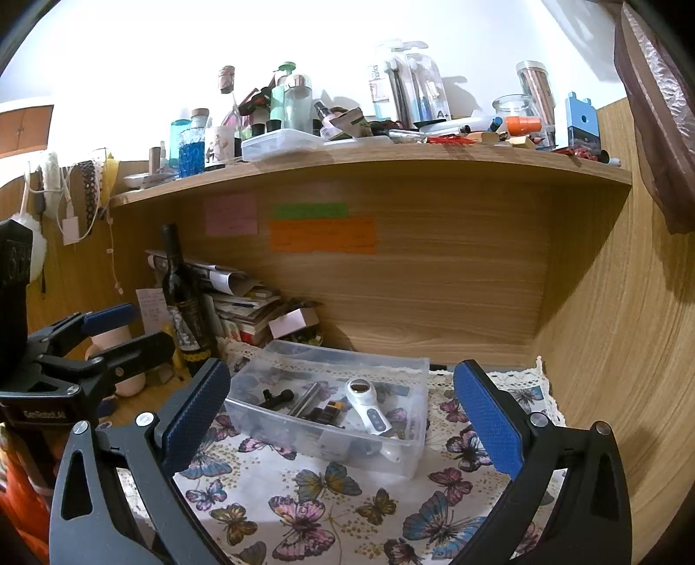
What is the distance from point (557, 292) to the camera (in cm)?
33.0

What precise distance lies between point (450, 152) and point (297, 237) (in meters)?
0.35

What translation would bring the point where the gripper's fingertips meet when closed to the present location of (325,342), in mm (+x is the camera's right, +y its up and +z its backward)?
(-32, -77, -425)

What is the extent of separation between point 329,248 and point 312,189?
0.11 metres

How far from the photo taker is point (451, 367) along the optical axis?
44.5 cm

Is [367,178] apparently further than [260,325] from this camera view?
No

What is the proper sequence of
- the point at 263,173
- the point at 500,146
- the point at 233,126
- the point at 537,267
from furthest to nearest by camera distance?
the point at 537,267
the point at 233,126
the point at 263,173
the point at 500,146

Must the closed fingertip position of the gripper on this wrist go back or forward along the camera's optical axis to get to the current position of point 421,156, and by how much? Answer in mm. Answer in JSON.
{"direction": "forward", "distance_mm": 72}

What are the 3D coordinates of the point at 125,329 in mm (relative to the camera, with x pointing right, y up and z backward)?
(-395, -75, -371)

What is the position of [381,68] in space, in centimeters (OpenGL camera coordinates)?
(6.4, 34.6, -31.4)

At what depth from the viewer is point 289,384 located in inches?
17.22

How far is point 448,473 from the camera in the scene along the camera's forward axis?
250mm

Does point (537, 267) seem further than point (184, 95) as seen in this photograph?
No

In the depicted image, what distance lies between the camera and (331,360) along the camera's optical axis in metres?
0.44

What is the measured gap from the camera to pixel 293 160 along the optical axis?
0.765 feet

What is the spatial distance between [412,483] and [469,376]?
246mm

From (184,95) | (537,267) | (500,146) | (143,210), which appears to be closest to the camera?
(500,146)

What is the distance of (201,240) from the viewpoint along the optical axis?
22.53 inches

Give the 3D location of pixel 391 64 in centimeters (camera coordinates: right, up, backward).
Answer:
(7.8, 34.5, -30.1)

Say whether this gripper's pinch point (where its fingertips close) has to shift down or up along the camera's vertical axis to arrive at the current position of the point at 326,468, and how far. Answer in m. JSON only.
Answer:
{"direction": "down", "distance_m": 0.184}

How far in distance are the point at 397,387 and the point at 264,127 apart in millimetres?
461

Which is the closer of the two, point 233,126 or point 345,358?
point 233,126

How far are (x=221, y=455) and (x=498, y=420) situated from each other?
351mm

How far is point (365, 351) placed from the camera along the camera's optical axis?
53.4cm

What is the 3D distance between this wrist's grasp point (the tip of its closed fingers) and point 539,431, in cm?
9.5

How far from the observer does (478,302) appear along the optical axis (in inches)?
17.14

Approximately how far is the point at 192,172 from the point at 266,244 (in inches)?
9.11
